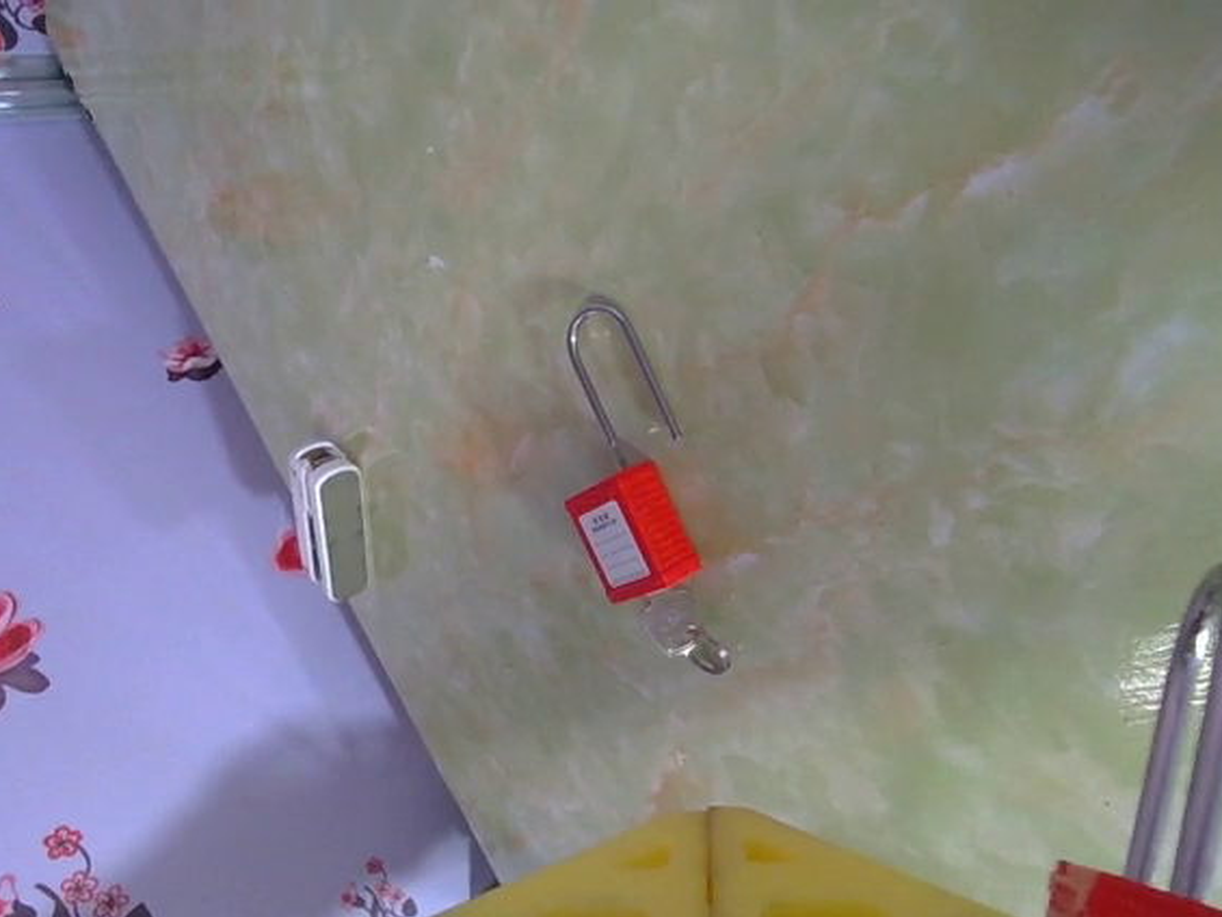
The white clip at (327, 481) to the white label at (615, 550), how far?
24.9 cm
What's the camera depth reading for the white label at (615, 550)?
31.6 cm
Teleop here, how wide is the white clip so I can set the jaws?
4.2 cm
